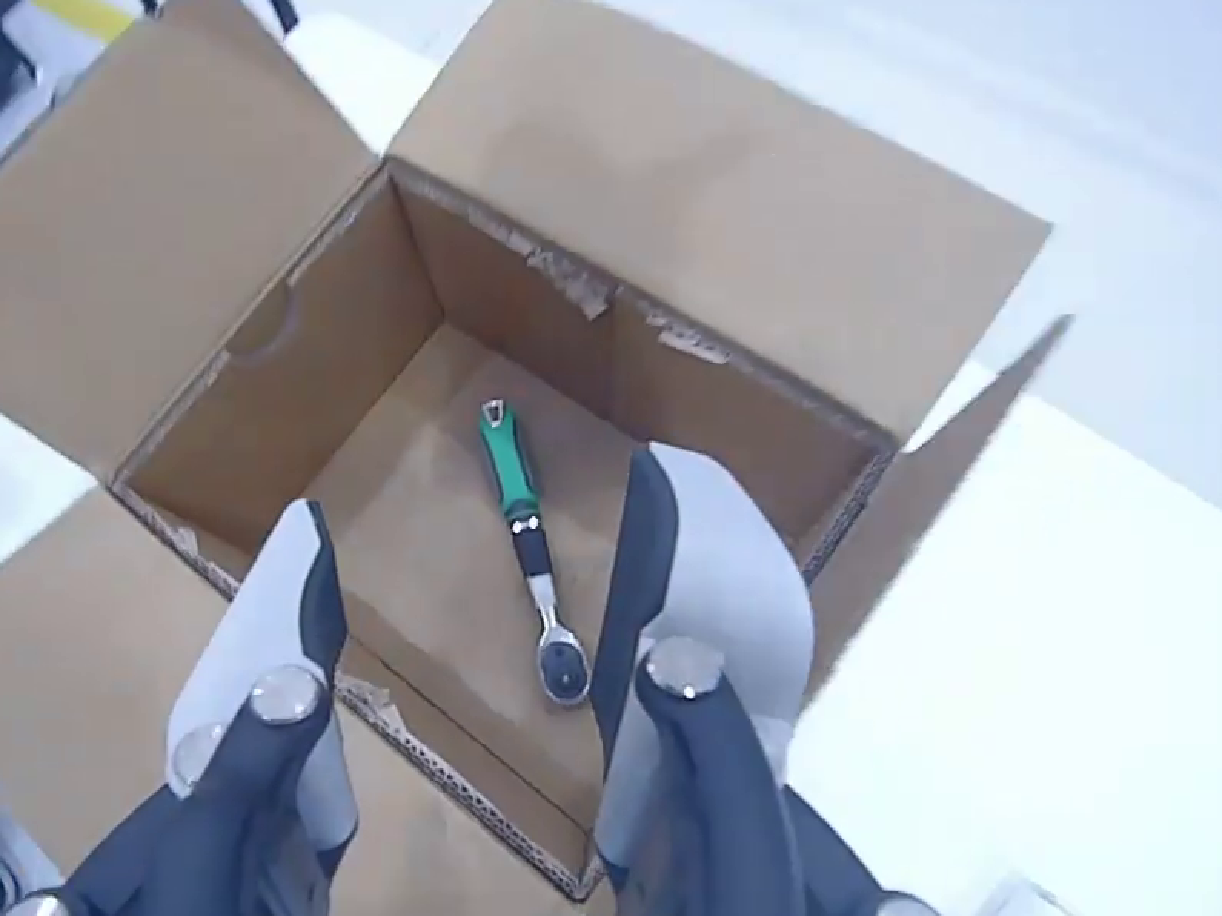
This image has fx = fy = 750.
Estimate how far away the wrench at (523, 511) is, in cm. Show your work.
True span ≈ 20.0 cm
Opposite edges: (496, 399), (572, 706)
Apparent span = √((572 - 496)² + (706 - 399)²) = 316 px
Distance = focal length × true span / apparent span = 750 × 20.0 / 316 = 47.5 cm
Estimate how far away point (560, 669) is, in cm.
43.0
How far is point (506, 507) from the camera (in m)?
0.473
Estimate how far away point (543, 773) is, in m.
0.433
